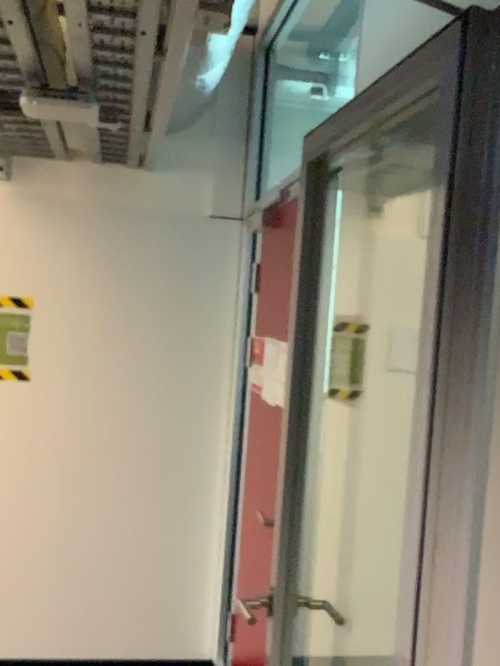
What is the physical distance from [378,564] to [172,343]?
2.58m

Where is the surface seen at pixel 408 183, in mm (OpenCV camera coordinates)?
(346, -326, 2090)

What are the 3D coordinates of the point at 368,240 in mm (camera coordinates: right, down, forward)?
(271, -210, 2187)

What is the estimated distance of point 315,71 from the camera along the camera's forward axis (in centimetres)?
407

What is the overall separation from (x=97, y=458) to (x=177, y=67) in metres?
2.32

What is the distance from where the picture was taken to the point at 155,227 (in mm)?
4390

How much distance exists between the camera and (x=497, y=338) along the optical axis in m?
1.19

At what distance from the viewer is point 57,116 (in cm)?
322

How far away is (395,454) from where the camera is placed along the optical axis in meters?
1.97

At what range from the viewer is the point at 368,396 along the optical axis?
6.82ft

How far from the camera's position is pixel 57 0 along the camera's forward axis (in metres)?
2.04

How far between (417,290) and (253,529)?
83.1 inches

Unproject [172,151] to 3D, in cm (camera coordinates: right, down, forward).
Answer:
(-35, -83, 444)

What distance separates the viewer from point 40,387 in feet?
14.2

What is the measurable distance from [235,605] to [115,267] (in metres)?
1.59

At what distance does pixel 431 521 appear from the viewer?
1.26 metres
